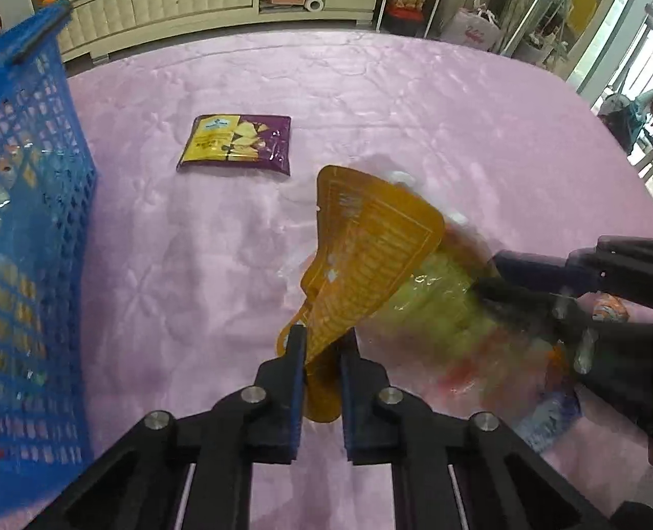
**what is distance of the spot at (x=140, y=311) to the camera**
13.9cm

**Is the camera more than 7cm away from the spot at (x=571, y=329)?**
Yes

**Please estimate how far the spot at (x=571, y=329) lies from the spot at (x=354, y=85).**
25.2cm

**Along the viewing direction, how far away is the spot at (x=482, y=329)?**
13.3cm

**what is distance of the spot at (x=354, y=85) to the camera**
24.6cm

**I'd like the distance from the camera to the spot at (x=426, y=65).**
29.0cm

